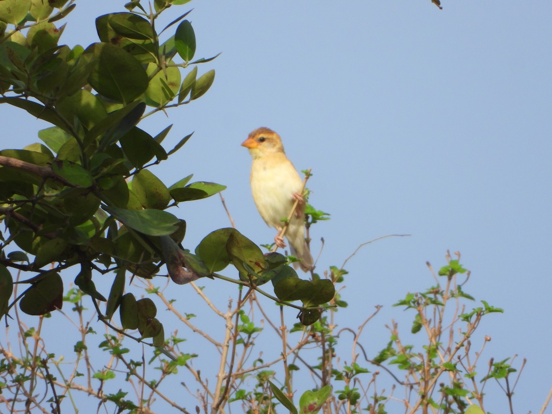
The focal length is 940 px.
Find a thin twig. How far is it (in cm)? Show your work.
Pixel: (292, 211)
Edges: (273, 251), (310, 168)
Span in the image = √((310 − 273)² + (251 − 168)²) = 91 px
Actual span ≈ 7.5 cm
Distance from the camera = focal length × actual span ÷ span in the image = 940 × 7.5 ÷ 91 = 77.5 cm
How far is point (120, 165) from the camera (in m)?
0.490
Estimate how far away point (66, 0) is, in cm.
51.8
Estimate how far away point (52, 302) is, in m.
0.519
